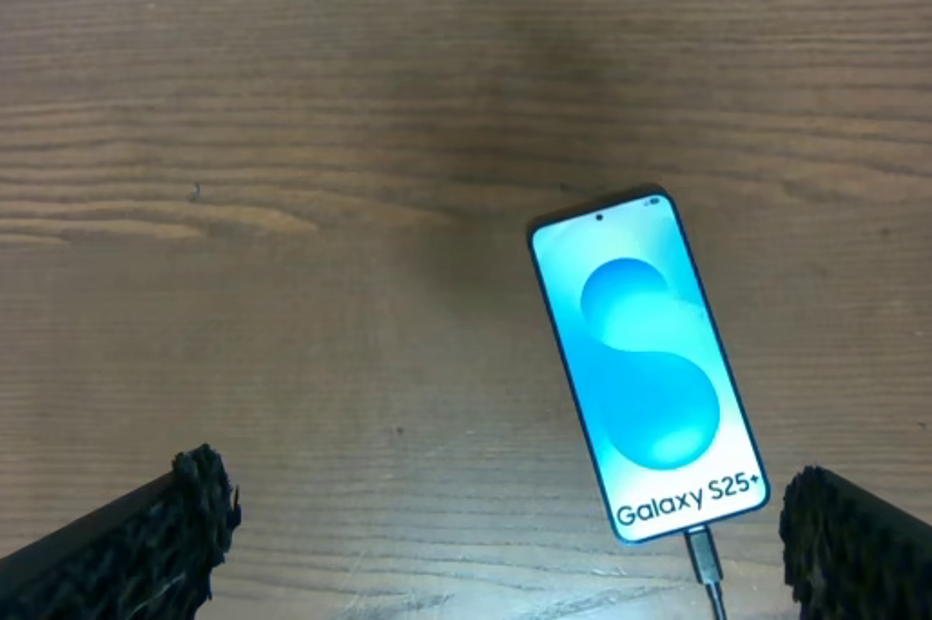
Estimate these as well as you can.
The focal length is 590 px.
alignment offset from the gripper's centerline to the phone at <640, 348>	2.5 inches right; 3.0 inches down.
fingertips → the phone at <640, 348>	7.8 inches.
